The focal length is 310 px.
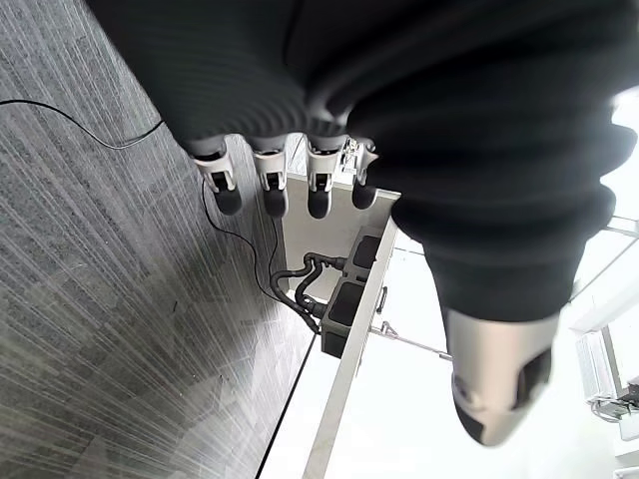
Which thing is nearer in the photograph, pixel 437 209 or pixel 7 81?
pixel 437 209

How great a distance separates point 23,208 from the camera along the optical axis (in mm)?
643

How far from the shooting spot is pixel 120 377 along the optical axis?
104.5cm

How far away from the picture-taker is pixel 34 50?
0.584 meters

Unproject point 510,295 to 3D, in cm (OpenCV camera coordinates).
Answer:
(3.6, 0.7, 6.1)

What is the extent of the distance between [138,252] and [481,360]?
1.074 meters

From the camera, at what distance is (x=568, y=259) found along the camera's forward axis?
5.6 cm

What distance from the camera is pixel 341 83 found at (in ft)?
0.196

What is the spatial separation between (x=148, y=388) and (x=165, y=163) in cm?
85.1

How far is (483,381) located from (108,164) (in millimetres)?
955

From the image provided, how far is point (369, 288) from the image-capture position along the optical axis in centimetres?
111.3

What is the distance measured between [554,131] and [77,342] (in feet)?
3.608

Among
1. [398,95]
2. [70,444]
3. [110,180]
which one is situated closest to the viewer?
[398,95]

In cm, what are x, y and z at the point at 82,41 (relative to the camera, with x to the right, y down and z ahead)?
(-51.5, -46.1, 65.7)

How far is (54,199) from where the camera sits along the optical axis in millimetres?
697

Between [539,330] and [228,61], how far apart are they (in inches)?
3.34

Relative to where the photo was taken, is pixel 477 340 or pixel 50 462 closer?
pixel 477 340

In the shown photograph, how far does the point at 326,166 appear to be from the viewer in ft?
0.495

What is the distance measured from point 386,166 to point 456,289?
0.100 feet

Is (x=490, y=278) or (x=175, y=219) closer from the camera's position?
(x=490, y=278)

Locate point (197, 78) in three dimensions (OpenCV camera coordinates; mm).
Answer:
(-28, -39, 68)

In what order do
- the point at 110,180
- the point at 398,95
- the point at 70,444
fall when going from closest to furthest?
the point at 398,95, the point at 110,180, the point at 70,444

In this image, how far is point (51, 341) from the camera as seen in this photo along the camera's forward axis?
779mm
